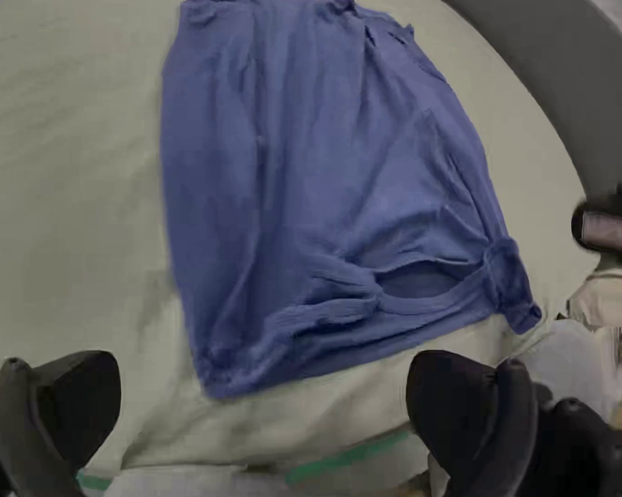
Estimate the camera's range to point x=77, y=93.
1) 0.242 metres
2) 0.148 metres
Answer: 2
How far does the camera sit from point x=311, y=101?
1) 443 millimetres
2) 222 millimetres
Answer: 2
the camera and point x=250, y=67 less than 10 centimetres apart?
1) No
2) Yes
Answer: 1
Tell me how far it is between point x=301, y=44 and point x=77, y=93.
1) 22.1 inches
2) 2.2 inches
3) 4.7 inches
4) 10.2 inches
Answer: 4
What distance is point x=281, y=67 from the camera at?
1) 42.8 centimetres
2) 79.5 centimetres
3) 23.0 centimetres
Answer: 3
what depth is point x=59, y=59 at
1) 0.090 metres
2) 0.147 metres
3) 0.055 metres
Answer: 2
